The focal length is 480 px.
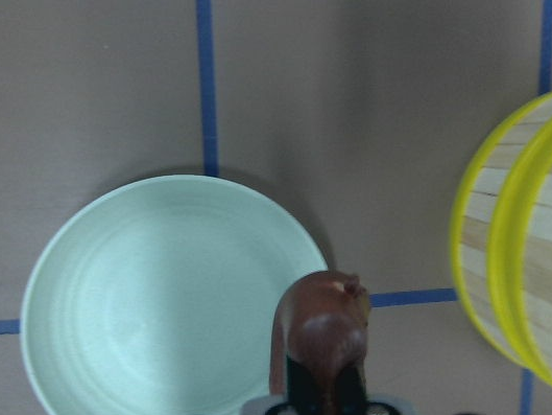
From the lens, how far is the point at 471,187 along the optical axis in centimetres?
33.5

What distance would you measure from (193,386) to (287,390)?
236mm

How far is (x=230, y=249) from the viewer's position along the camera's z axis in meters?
0.33

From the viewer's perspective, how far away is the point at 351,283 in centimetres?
15.9

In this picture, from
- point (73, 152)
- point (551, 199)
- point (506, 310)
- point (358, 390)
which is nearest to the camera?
point (358, 390)

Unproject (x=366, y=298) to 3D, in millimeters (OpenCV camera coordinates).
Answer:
(32, 32, 169)

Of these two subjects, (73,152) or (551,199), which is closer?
(551,199)

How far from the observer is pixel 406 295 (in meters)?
0.36

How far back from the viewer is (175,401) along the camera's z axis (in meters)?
0.34

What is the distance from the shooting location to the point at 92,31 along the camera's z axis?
1.008ft

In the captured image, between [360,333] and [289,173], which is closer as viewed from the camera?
[360,333]

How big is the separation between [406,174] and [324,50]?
0.341 ft

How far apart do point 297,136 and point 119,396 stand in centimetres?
21.7

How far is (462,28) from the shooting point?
0.33 meters

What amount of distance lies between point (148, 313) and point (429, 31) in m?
0.27

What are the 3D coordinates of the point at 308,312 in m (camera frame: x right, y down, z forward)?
(0.010, 0.032, 0.147)

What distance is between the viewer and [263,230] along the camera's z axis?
1.076ft

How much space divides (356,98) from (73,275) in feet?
0.73

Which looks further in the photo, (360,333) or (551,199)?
(551,199)

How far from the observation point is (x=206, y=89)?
32.0 centimetres

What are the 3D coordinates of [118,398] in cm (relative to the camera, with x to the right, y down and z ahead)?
(-10.9, 13.2, 33.6)

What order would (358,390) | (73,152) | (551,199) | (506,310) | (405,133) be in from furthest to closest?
1. (405,133)
2. (73,152)
3. (506,310)
4. (551,199)
5. (358,390)

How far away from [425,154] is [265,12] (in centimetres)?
14.8
